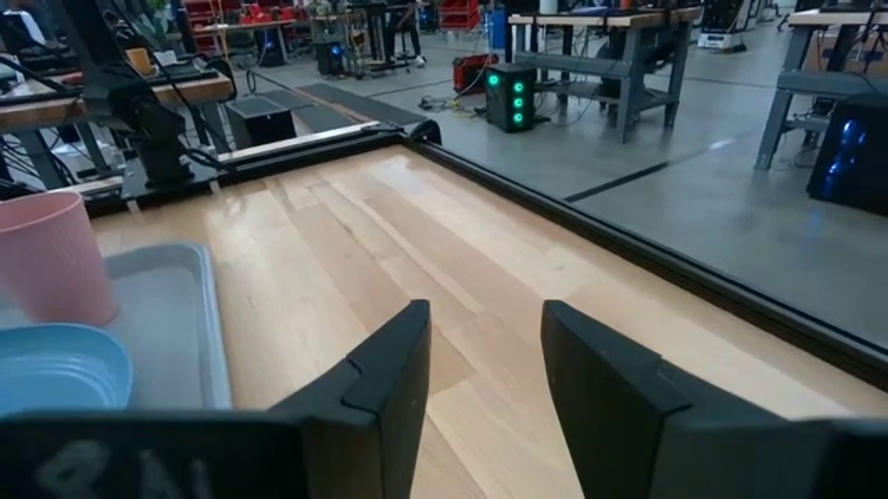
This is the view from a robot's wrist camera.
Of two statements, 'the plate near <65, 365> is left of the centre' and 'the plate near <65, 365> is right of the centre', which is false, the first or the second?
The second.
To move the cup toward the frame edge it is already nearest, should the wrist yaw left or right?
Right.
As the wrist camera sees it, which direction, right or left, brings the gripper toward contact with the cup?
Left.
